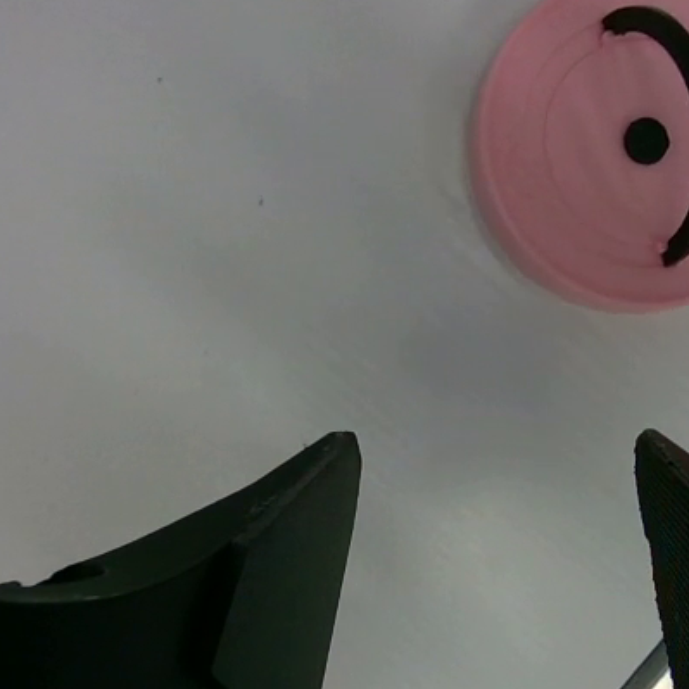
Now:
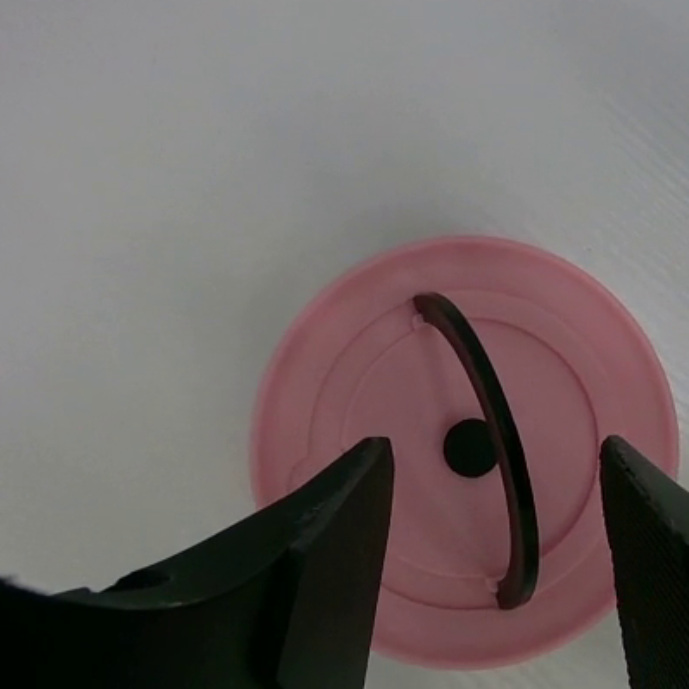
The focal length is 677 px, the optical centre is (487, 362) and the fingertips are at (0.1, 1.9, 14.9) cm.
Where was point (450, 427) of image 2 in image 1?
[629, 123]
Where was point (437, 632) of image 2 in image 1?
[617, 283]
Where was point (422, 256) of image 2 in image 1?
out of view
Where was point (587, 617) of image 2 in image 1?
out of view
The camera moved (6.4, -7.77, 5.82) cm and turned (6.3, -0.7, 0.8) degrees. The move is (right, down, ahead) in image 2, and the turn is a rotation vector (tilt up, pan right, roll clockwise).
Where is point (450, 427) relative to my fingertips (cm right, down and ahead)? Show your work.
In image 1: (629, 123)
Lens distortion: small
With the camera's turn undone = (629, 123) rotated by (-6.3, 0.7, -0.8) degrees = (630, 201)
Shift in y = 201 − 427 = -226 px
Pixels from centre = 201 − 362 = -161 px
Depth = (focal length × move down − pixels from centre × move ahead) / shift = (677 × (-7.77) − (-161) × 5.82) / (-226) = (-5260.29 − (-937.02)) / (-226) = -4323.27 / (-226) = 19.1 cm
Right of the camera = (x − centre x) × depth / focal length = (450 − 487) × 19.1 / 677 = -1.0 cm
Down from the camera = (y − centre y) × depth / focal length = (427 − 362) × 19.1 / 677 = 1.8 cm
From the fingertips = (right, down, depth) − fingertips = (-1.0, 1.8, 19.1) − (0.1, 1.9, 14.9) = (-1.1, -0.1, 4.2) cm
Between the fingers? no
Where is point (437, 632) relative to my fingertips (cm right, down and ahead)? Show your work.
In image 1: (617, 283)
Lens distortion: small
With the camera's turn undone = (617, 283) rotated by (-6.3, 0.7, -0.8) degrees = (624, 356)
Shift in y = 356 − 632 = -276 px
Pixels from centre = 356 − 362 = -6 px
Depth = (focal length × move down − pixels from centre × move ahead) / shift = (677 × (-7.77) − (-6) × 5.82) / (-276) = (-5260.29 − (-34.92)) / (-276) = -5225.37 / (-276) = 18.9 cm
Right of the camera = (x − centre x) × depth / focal length = (437 − 487) × 18.9 / 677 = -1.4 cm
Down from the camera = (y − centre y) × depth / focal length = (632 − 362) × 18.9 / 677 = 7.5 cm
From the fingertips = (right, down, depth) − fingertips = (-1.4, 7.5, 18.9) − (0.1, 1.9, 14.9) = (-1.5, 5.6, 4.0) cm
Between the fingers? no
